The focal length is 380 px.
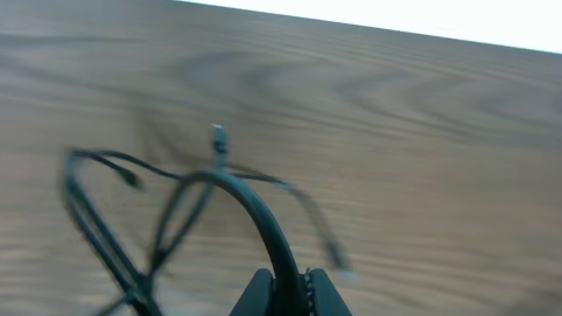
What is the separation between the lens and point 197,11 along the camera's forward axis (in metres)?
0.465

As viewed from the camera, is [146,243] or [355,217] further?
[355,217]

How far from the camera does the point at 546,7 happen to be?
18.90 inches

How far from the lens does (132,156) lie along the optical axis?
0.389 m

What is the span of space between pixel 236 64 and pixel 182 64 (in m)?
0.061

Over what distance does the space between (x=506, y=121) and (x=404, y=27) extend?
187mm

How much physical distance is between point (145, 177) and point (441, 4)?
0.413 metres

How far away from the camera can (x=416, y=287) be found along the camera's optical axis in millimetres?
396

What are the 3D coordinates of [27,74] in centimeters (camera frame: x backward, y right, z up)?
(-39.8, -26.4, 8.8)

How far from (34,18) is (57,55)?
2.18 inches

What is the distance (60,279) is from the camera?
0.339 meters

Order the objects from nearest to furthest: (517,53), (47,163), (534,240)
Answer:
(47,163) < (534,240) < (517,53)

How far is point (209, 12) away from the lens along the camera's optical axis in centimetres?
46.8

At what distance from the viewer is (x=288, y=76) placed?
45.7 cm

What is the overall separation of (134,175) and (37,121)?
0.365 feet

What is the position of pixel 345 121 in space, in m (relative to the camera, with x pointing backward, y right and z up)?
(-0.449, 0.077, 0.043)

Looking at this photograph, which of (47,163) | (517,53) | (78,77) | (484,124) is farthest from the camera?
(517,53)

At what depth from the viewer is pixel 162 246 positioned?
1.194 feet

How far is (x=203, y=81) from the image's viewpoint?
0.433 metres

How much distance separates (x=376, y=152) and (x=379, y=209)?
0.224 feet

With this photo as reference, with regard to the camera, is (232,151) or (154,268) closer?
(154,268)

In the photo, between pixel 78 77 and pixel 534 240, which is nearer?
pixel 78 77

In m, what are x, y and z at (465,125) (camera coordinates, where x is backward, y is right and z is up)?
(-0.482, 0.239, 0.042)
